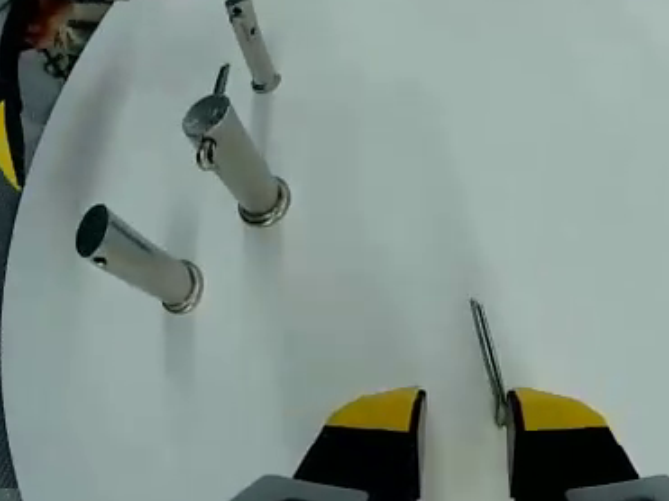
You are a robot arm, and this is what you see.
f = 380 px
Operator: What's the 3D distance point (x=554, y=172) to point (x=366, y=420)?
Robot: ~5.5 in
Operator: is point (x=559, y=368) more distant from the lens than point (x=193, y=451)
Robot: no
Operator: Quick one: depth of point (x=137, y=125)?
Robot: ~9.1 in
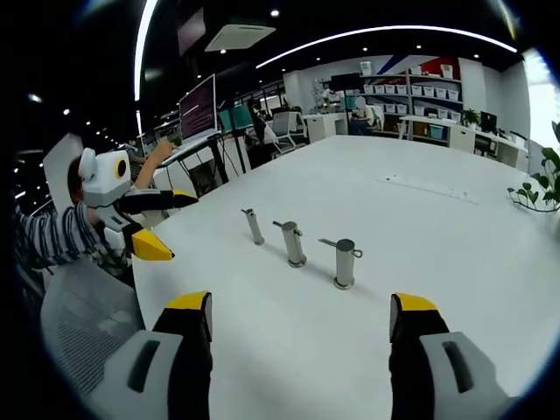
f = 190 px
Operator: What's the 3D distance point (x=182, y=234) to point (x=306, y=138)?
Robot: ~137.3 in
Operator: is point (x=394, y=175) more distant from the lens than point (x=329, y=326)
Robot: yes
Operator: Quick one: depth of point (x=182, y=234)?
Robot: ~14.8 in
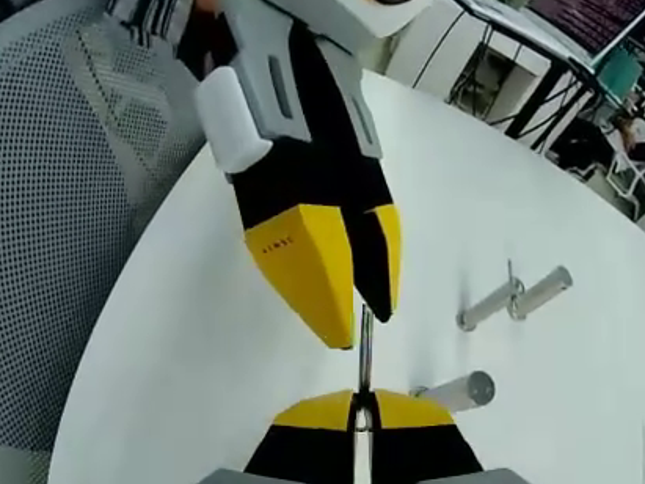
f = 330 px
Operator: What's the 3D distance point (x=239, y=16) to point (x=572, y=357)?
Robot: ~14.5 in
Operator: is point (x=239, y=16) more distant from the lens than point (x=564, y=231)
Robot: no
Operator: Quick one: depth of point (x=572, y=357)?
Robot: ~9.7 in
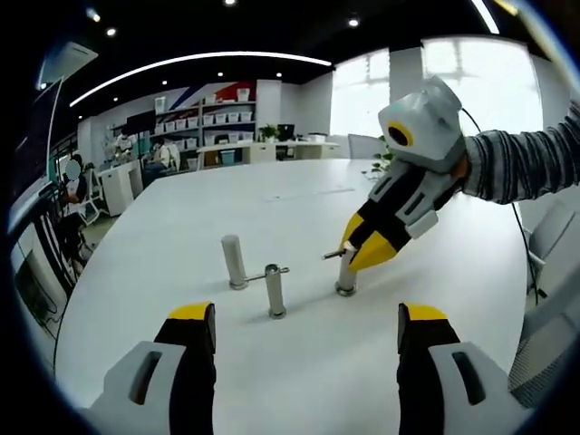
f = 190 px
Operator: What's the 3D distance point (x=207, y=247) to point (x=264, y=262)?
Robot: ~4.2 in
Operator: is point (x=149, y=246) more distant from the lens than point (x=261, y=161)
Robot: no
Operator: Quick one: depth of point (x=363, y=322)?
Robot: ~6.9 in
